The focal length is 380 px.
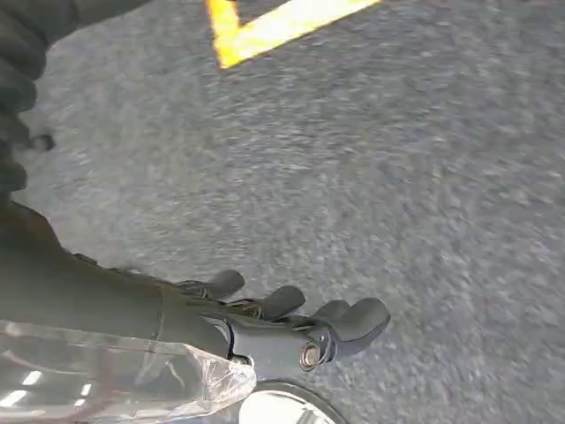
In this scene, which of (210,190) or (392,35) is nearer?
(392,35)

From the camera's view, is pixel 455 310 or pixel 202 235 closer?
pixel 455 310

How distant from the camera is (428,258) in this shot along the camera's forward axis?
719 mm

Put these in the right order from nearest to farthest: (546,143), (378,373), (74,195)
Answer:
(546,143) < (378,373) < (74,195)

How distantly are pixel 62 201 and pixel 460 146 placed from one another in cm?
125.7

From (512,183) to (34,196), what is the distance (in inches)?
59.31

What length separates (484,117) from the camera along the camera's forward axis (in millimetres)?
612

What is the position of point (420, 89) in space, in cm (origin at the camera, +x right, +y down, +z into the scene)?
(23.4, -20.8, 65.0)

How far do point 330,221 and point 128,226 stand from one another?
673 mm

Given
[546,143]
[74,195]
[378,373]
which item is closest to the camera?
[546,143]

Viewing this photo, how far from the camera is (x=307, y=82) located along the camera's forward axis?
0.750 m

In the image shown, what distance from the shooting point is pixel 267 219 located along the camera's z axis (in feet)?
2.909

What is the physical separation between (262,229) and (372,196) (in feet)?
0.920

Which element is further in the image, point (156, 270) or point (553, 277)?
point (156, 270)

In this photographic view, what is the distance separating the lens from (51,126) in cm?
122.2

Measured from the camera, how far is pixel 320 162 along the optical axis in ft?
2.562

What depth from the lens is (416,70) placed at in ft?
2.117

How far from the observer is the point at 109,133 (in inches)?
42.79

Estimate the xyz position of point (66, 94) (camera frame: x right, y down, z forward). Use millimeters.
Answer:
(-650, -355, 1138)

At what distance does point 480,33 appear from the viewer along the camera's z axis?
58.5 centimetres

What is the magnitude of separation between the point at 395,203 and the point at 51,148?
113.3 cm

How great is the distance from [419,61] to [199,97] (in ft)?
1.618

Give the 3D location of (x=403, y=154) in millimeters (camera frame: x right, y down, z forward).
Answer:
(218, -105, 693)
